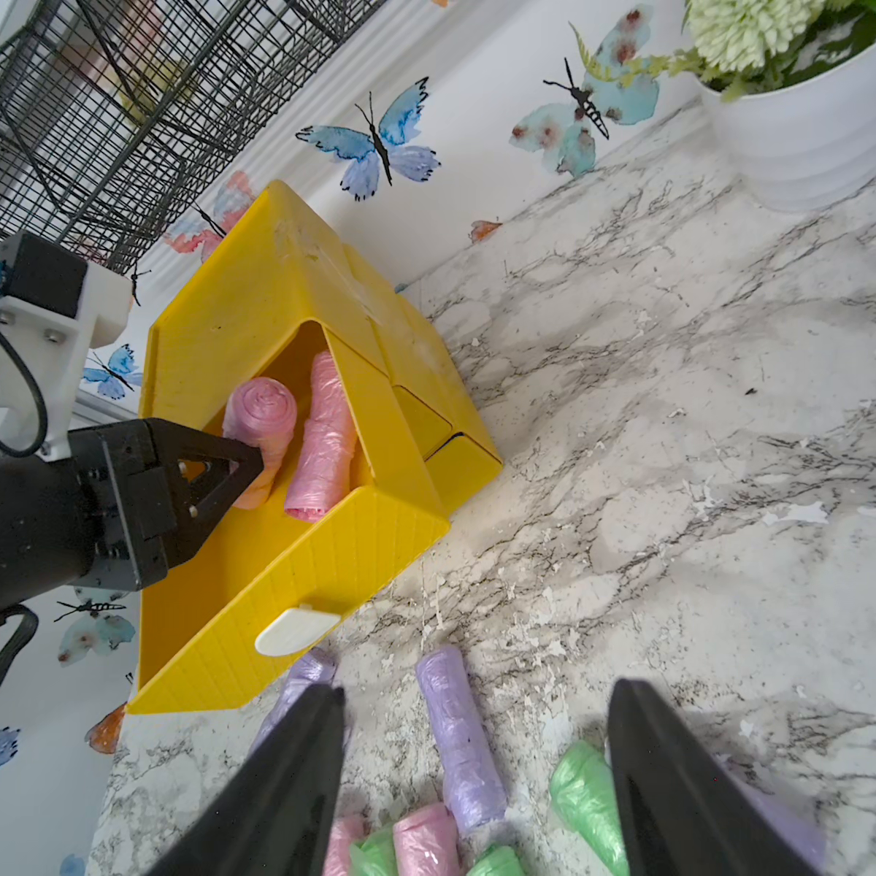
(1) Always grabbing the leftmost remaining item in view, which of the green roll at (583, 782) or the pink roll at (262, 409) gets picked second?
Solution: The green roll
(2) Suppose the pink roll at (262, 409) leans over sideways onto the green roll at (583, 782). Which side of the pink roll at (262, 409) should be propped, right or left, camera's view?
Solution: Right
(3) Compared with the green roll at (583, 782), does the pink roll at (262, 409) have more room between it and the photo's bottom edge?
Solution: Yes
